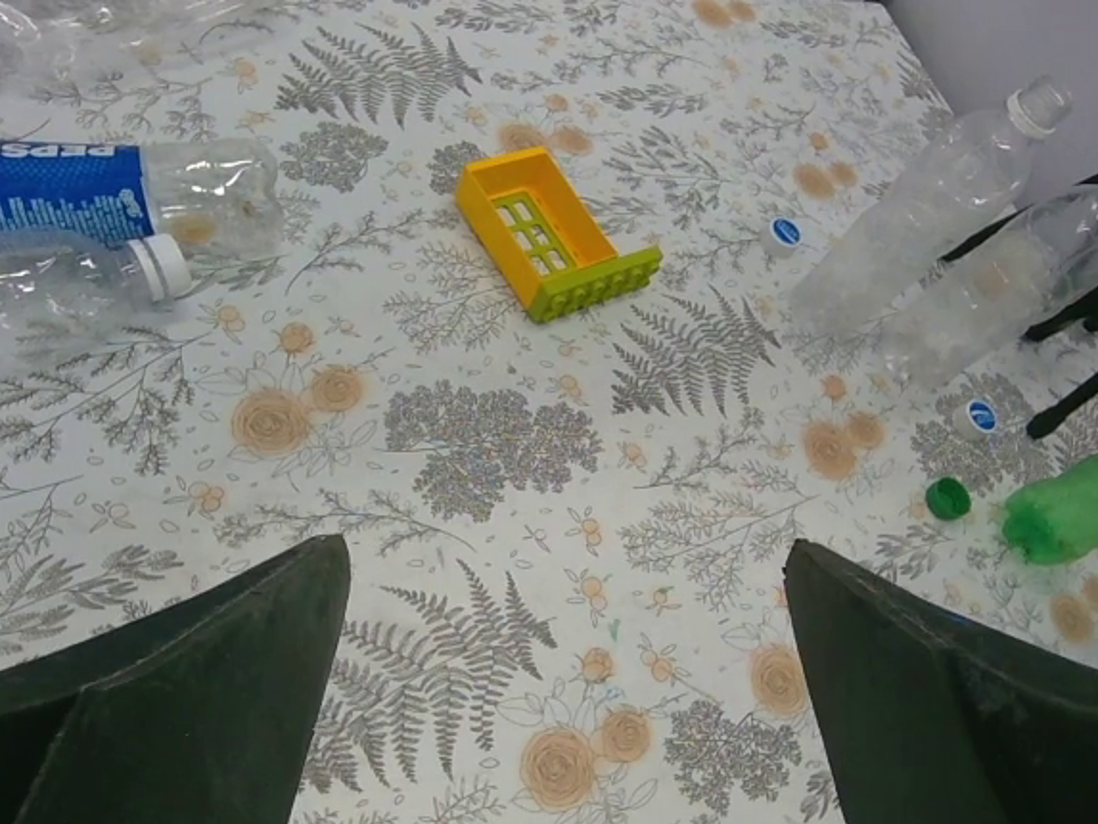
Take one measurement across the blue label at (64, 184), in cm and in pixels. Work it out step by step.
True span: about 4.0 cm
Edges: (63, 227), (66, 145)
Apparent span = sqrt((66 - 63)^2 + (227 - 145)^2) = 82 px
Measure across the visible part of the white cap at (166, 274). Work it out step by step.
True span: about 3.0 cm
Edges: (149, 238), (176, 295)
Apparent span = sqrt((176 - 149)^2 + (295 - 238)^2) = 63 px
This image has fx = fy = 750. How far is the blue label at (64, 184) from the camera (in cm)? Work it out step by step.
Depth = focal length * true span / apparent span = 750 * 4.0 / 82 = 36.6 cm
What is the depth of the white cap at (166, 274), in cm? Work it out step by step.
Depth = focal length * true span / apparent span = 750 * 3.0 / 63 = 35.7 cm
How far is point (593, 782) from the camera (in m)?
0.39
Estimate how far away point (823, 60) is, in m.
0.73
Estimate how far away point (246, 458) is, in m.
0.39
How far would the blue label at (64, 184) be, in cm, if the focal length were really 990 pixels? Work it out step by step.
Depth = focal length * true span / apparent span = 990 * 4.0 / 82 = 48.3 cm
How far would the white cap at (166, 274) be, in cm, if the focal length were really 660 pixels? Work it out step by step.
Depth = focal length * true span / apparent span = 660 * 3.0 / 63 = 31.4 cm
